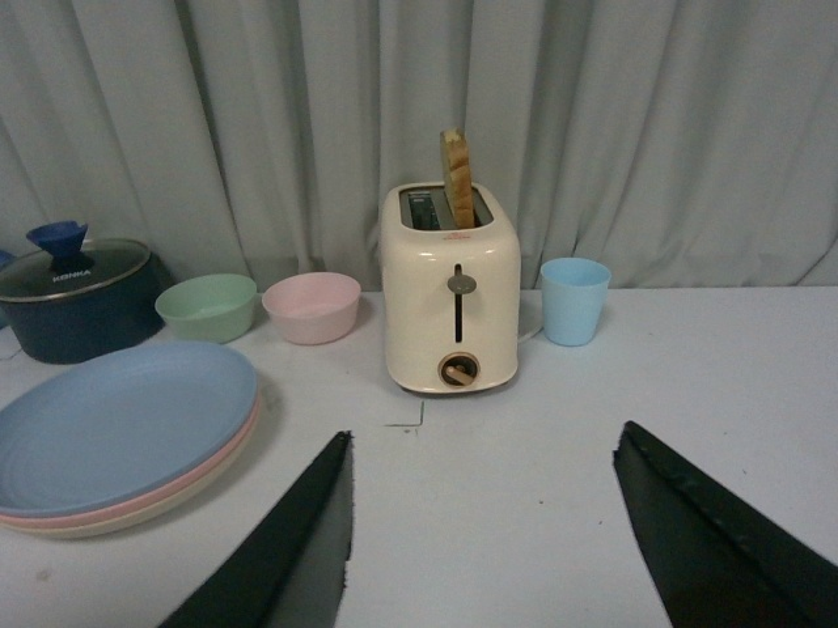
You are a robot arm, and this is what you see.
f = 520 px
Moving the blue plate at pixel (x=114, y=428) over to the toaster requires a horizontal shift in the frame to the right.
direction to move the toaster to reach the green bowl at pixel (x=231, y=295), left or right: left
For the blue plate at pixel (x=114, y=428) versus the green bowl at pixel (x=231, y=295) in the camera frame, the vertical direction is down.
the toaster is the destination; in depth from the camera, the green bowl at pixel (x=231, y=295) goes closer
